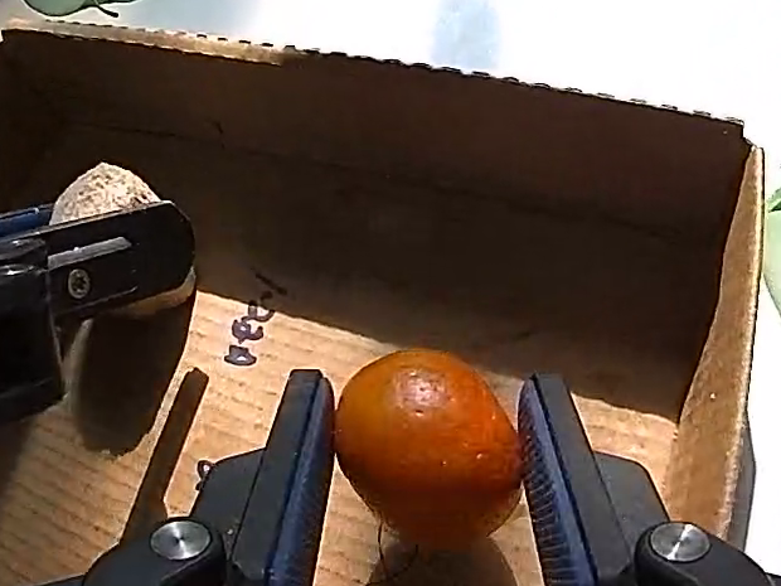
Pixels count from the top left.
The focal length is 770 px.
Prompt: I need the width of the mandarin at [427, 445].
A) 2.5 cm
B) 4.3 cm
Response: A) 2.5 cm

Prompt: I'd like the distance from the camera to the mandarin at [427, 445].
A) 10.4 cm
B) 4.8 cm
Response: A) 10.4 cm

